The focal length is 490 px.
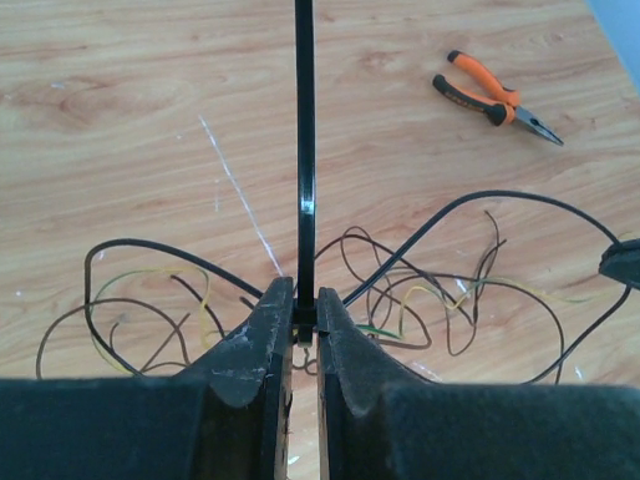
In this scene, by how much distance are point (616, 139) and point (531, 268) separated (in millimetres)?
237

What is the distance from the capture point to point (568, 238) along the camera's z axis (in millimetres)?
526

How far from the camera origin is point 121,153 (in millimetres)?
413

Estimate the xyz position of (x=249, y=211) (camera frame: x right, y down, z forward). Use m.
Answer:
(-0.063, -0.025, 0.431)

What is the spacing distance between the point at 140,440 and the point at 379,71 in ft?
1.76

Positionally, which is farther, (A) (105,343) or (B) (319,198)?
(B) (319,198)

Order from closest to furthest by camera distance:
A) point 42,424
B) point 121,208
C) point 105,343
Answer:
point 42,424 → point 105,343 → point 121,208

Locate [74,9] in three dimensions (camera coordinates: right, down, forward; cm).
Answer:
(-23.2, -21.7, 44.3)

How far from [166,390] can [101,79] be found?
46.2cm

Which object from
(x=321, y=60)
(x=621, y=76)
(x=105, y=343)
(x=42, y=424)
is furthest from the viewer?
(x=621, y=76)

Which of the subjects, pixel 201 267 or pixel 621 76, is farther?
pixel 621 76

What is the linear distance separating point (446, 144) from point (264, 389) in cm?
48.1

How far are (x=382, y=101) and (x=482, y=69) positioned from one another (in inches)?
5.05

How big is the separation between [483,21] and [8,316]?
23.50 inches

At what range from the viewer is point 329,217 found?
452mm

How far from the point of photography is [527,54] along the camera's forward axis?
1.982 feet

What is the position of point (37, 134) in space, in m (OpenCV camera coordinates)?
(-0.237, -0.089, 0.397)

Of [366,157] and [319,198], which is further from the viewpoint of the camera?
[366,157]

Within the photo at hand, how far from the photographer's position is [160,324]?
14.89 inches

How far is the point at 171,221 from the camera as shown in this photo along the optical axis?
0.41 metres

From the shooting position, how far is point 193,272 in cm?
39.8

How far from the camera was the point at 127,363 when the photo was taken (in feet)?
1.19

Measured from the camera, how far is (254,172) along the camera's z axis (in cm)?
44.4
